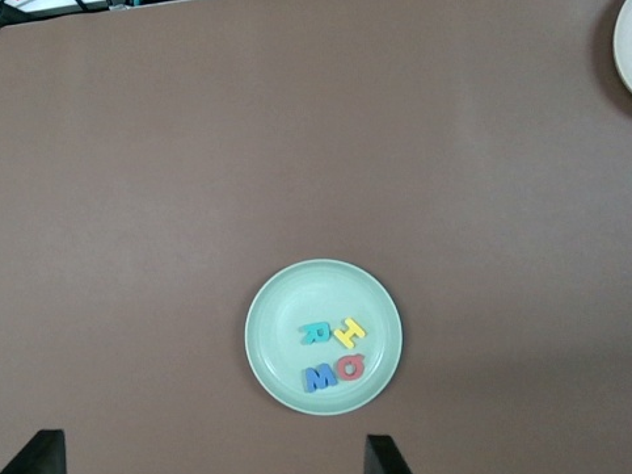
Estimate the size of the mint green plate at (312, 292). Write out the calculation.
Actual size ~ 19.9 cm
Opposite edges: (245, 337), (401, 337)
Size in the image = 401 - 245 = 156 px
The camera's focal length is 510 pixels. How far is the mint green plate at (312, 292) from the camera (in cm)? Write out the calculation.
Distance from the camera = focal length * actual size / size in the image = 510 * 19.9 / 156 = 65.1 cm
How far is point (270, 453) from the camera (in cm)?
68.0
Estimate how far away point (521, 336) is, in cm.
65.2
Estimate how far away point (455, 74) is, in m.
0.664
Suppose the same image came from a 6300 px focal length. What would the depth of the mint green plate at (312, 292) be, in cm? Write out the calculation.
Distance from the camera = focal length * actual size / size in the image = 6300 * 19.9 / 156 = 803.7 cm
